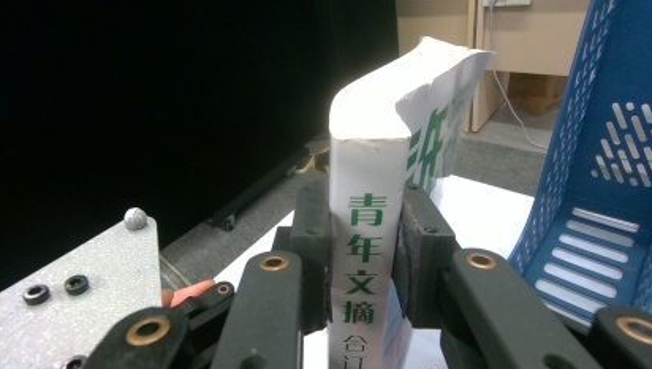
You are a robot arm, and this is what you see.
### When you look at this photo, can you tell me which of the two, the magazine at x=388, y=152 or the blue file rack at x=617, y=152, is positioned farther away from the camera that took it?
the blue file rack

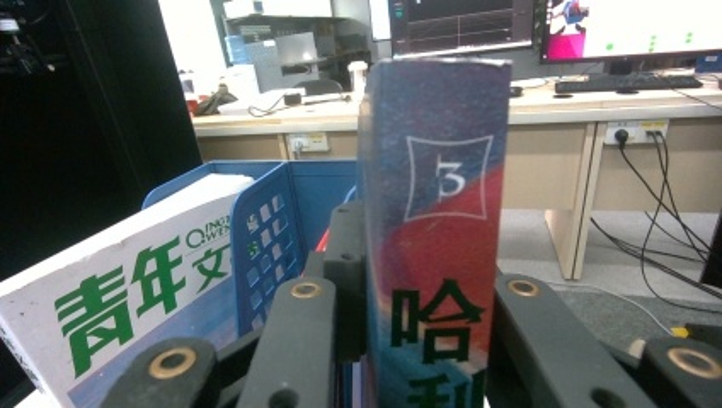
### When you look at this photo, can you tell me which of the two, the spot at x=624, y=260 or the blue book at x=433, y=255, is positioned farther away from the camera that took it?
the spot at x=624, y=260

